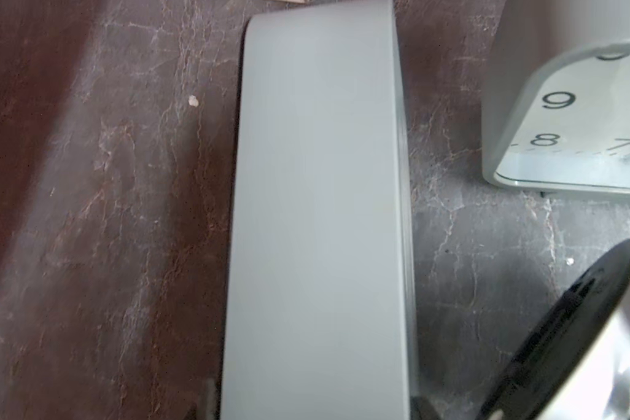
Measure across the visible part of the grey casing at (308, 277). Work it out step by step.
True size ≈ 4.1 cm
Endpoints: (229, 277), (411, 277)
Size in the image = 411 - 229 = 182 px
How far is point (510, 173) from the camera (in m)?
0.175
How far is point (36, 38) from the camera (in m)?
0.272
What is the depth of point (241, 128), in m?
0.107
